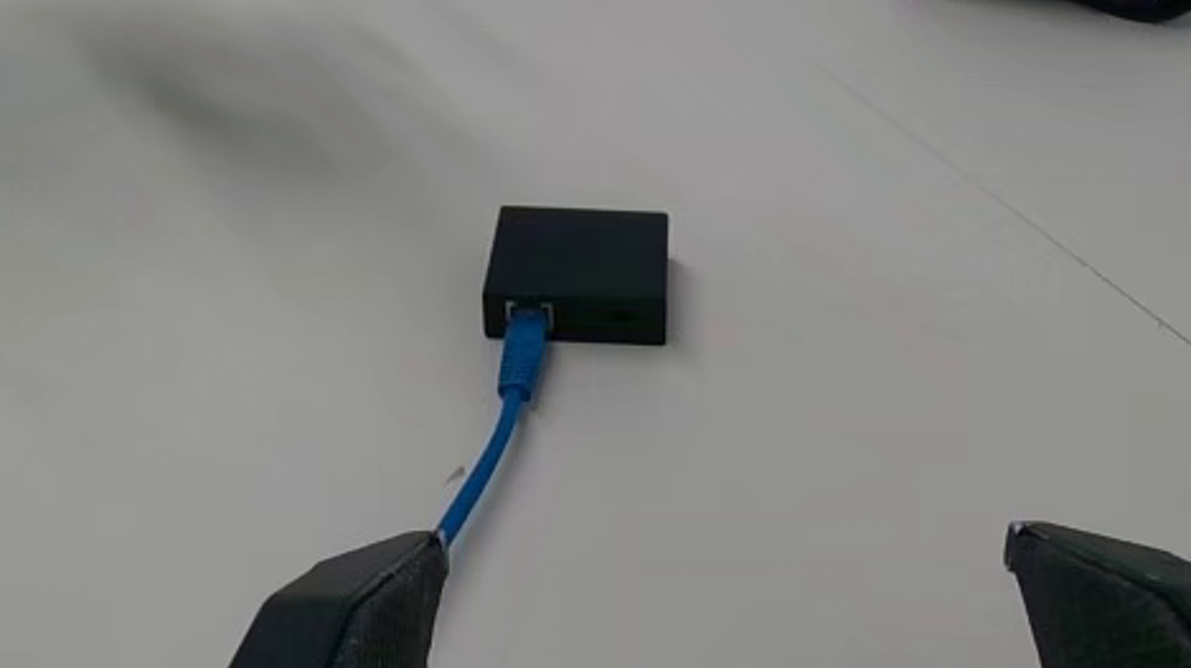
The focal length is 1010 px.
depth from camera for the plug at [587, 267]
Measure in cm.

29.1

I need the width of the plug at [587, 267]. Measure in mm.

51

